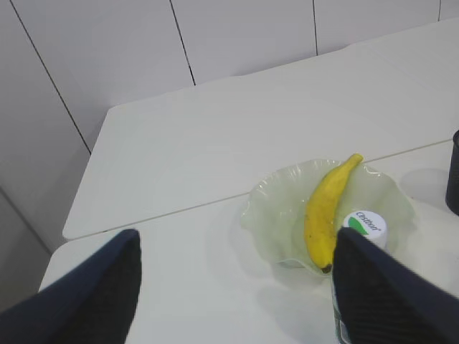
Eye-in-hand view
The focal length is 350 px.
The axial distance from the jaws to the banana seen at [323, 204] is 33.1 cm.
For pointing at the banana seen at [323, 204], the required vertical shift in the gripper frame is down.
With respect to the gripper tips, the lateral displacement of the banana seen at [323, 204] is 12.4 cm right.
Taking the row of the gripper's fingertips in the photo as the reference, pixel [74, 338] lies below it.
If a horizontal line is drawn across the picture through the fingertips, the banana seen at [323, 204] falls above it.
